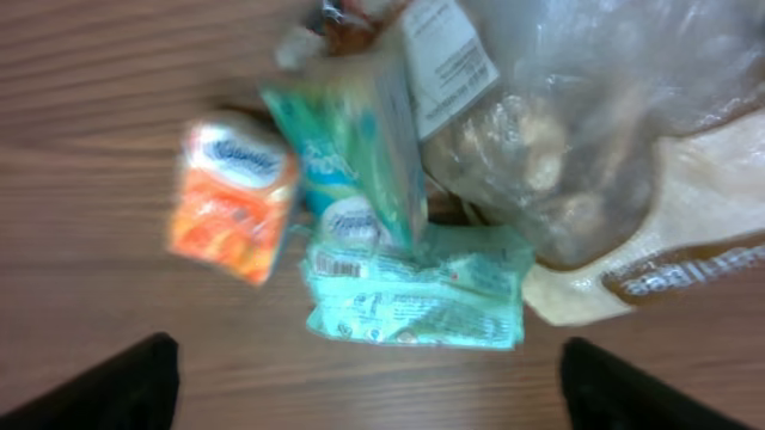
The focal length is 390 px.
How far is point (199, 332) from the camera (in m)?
0.255
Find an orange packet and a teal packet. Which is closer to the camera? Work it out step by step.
Orange packet: at (240, 174), depth ≈ 16.9 cm
Teal packet: at (341, 111), depth ≈ 13.0 cm
Compare the depths: 13.0 < 16.9
Closer: teal packet
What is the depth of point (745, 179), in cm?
12.7
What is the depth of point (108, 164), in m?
0.200
